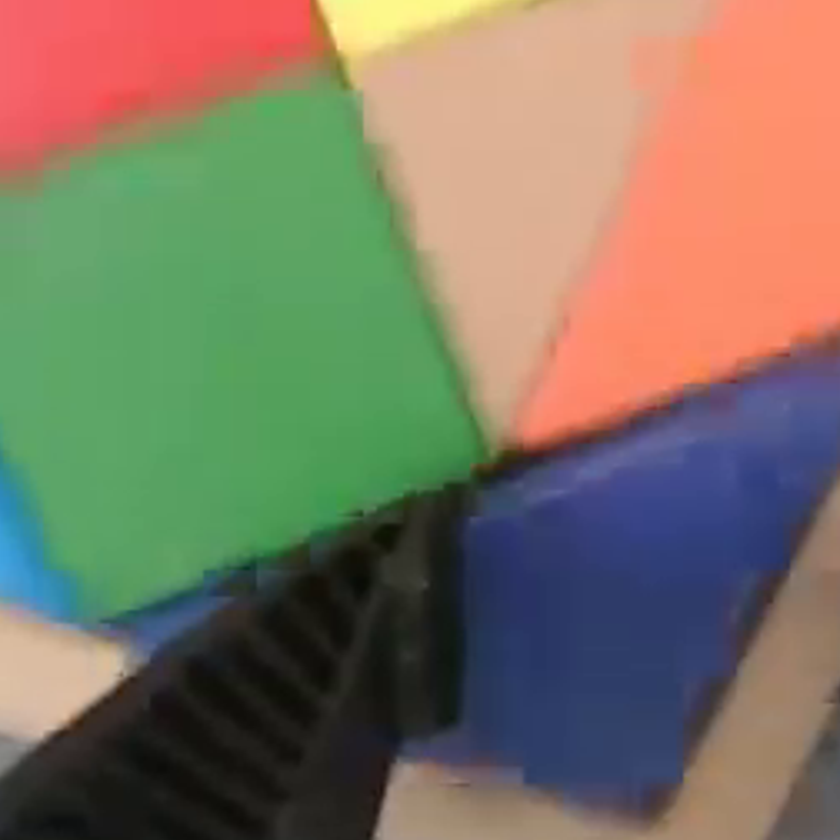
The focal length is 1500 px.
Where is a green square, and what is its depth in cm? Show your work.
Pixel: (195, 335)
Edges: (117, 143), (277, 549)
Apparent span = √((277 - 117)² + (549 - 143)²) = 436 px
Real span ≈ 3.6 cm
Depth = focal length · real span / apparent span = 1500 · 3.6 / 436 = 12.4 cm
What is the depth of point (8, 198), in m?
0.118
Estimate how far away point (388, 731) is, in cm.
11.3
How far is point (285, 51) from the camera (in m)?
0.119
